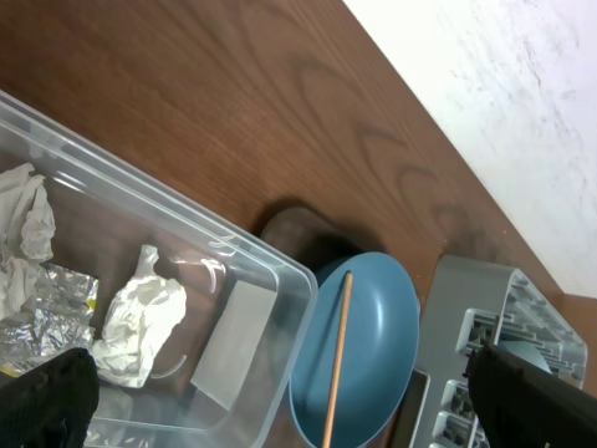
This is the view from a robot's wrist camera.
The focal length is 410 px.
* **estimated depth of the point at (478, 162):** 637 mm
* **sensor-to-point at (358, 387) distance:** 463 mm
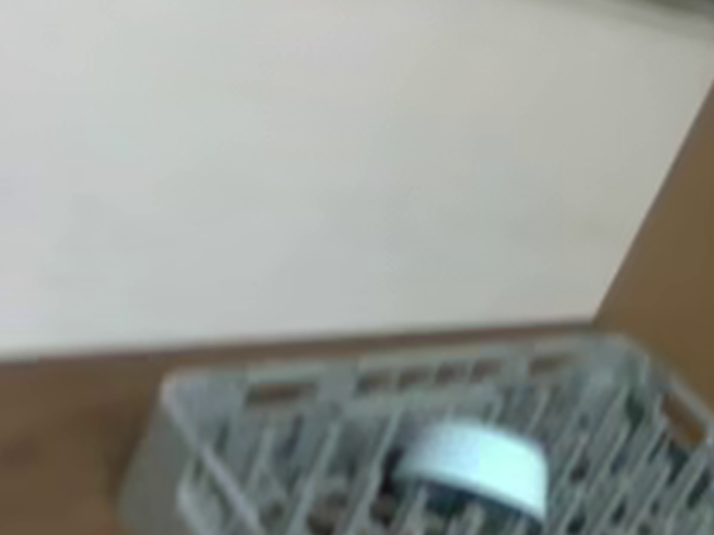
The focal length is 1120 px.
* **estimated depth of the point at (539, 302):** 1226 mm
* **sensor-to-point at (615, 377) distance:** 1027 mm
